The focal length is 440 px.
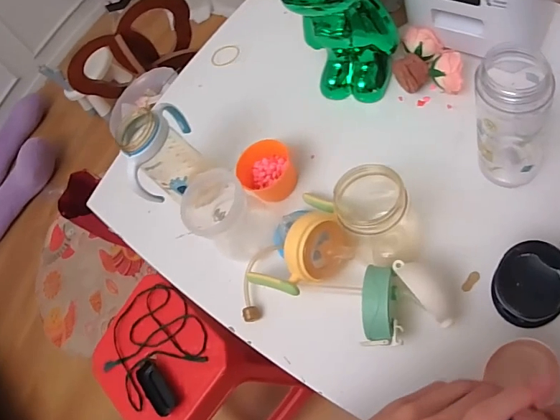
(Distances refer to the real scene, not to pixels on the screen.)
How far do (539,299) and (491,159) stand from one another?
0.469ft

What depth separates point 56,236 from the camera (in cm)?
179.2

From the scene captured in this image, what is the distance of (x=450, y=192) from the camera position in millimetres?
435

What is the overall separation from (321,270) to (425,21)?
1.045 feet

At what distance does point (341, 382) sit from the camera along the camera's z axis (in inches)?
15.98

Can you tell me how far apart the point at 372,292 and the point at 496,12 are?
0.32 meters

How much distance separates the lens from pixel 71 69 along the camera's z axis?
1.16 metres

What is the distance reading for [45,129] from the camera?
7.242 ft

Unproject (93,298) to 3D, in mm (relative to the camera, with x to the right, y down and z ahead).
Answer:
(-729, 330, 1561)

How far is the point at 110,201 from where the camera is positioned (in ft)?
2.09

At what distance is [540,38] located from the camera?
461 mm

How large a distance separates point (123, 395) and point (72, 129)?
1.64 metres

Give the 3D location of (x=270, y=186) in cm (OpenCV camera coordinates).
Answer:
(-1.1, -2.6, 50.0)

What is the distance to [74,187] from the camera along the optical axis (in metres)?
1.44

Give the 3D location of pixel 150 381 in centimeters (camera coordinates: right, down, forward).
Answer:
(-26.1, 32.2, 77.6)

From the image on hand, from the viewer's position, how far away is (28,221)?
6.541 ft

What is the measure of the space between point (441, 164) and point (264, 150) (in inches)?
8.07
